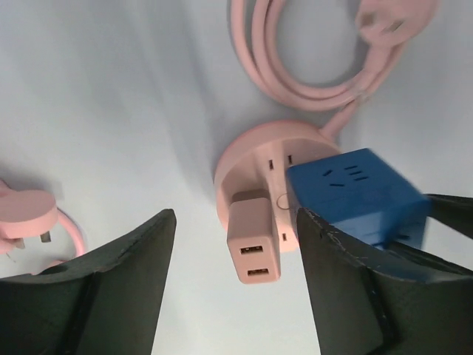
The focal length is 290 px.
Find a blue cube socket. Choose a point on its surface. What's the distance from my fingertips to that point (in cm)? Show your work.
Where the fingertips would meet: pixel (235, 214), depth ≈ 14.9 cm
Blue cube socket: pixel (352, 188), depth ≈ 15.5 cm
Ahead = object depth - fingertip depth = 15.5 - 14.9 = 0.6 cm
Right of the fingertips ≈ 6.3 cm
Down from the fingertips ≈ -1.3 cm
Total distance = √(ahead² + right² + down²) = √(0.6² + 6.3² + (-1.3)²) = 6.5 cm
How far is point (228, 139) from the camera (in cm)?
20.8
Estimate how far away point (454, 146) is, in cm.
22.8
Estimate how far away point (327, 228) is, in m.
0.110
